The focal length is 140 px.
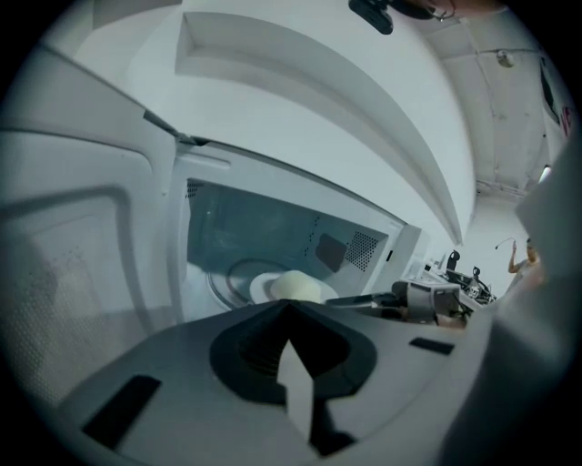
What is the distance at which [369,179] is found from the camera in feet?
1.850

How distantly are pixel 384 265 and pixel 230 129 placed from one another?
53.3 centimetres

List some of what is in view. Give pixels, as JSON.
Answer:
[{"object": "glass turntable", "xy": [224, 278]}]

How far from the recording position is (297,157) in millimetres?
435

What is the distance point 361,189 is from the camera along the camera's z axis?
1.848ft

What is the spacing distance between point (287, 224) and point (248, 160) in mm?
314

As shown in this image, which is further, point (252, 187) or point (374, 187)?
point (374, 187)

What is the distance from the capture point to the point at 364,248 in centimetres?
24.7

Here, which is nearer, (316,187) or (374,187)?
(316,187)

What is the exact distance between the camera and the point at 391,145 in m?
0.552

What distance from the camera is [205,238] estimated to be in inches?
11.96

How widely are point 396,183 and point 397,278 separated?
0.689 metres

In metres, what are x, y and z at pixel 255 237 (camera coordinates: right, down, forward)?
(-0.104, 0.011, 0.388)

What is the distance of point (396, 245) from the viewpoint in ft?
0.714

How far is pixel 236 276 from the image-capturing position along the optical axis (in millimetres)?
272

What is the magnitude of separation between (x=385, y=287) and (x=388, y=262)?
1.97 inches

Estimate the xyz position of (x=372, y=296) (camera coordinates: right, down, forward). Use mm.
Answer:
(105, 81, 153)
